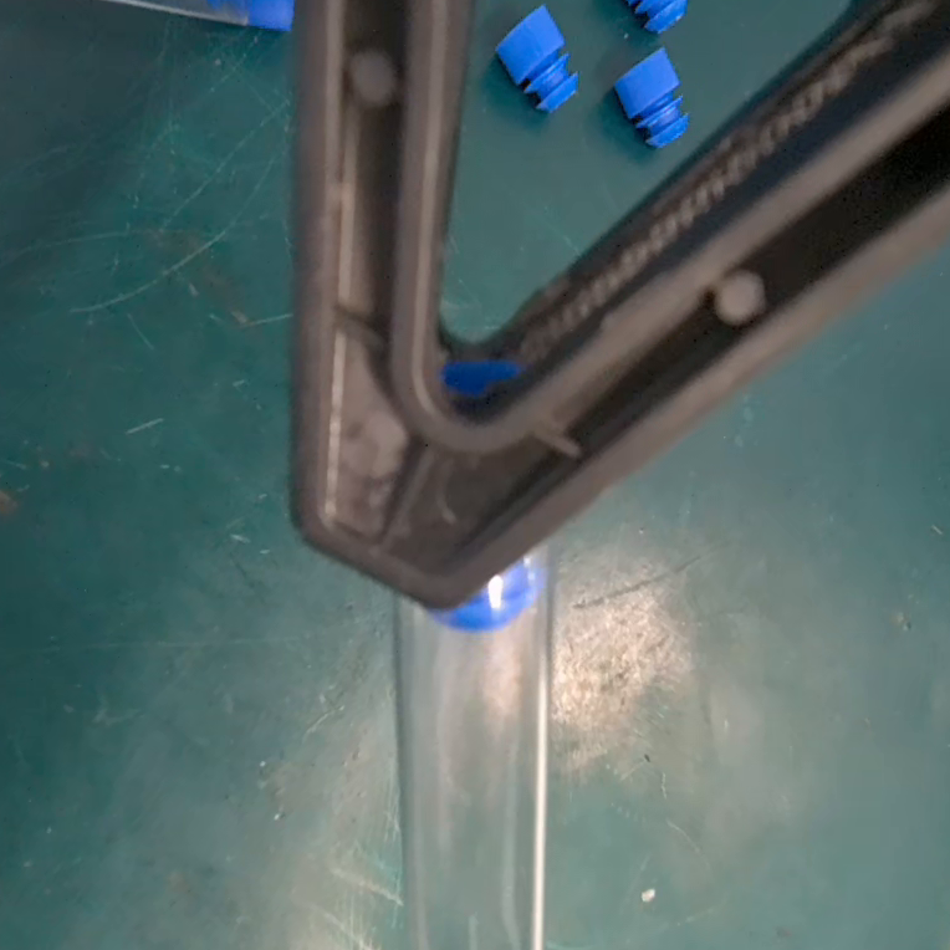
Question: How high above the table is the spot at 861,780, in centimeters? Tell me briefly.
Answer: The spot at 861,780 is 0.0 cm above the table.

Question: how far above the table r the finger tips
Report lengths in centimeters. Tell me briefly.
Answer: The fingertips are 10.7 cm off the table.

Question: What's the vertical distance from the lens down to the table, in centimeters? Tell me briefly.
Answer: The lens's height over the table is 20.0 cm.

